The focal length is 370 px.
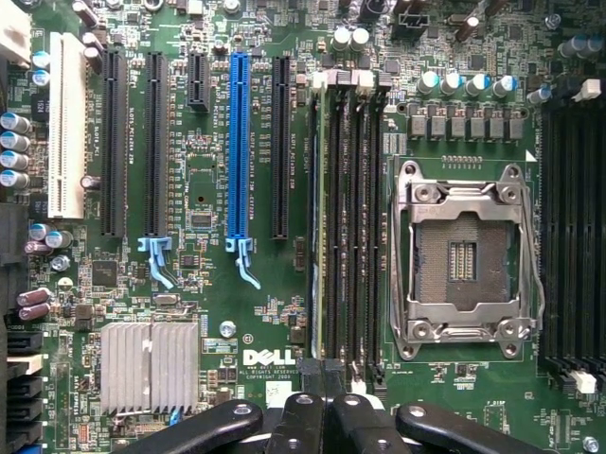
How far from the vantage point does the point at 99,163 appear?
18.8 centimetres

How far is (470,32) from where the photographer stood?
0.19 metres

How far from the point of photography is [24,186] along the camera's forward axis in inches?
7.21

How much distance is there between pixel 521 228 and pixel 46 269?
24.5 centimetres

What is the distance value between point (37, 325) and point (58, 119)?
10.3 cm

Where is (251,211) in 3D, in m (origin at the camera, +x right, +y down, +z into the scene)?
(-0.026, -0.010, 0.192)

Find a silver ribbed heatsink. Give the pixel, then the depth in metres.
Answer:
(151, 368), 0.182 metres

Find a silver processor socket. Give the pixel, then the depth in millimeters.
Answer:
(466, 256), 197 millimeters

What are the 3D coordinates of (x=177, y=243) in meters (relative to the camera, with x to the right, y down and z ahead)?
(-0.064, 0.006, 0.190)

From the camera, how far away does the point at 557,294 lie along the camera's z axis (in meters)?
0.20

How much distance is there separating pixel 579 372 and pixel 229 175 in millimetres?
204

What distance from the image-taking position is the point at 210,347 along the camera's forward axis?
191 millimetres

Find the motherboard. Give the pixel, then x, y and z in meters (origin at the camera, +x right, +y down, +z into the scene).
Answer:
[257,312], at (-0.023, 0.042, 0.193)

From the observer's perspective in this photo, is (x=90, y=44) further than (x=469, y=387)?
No

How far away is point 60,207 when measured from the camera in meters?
0.17

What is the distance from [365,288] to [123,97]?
15.5 cm

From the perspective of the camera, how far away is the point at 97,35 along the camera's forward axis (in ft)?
0.61

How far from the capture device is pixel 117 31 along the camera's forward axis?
0.619ft
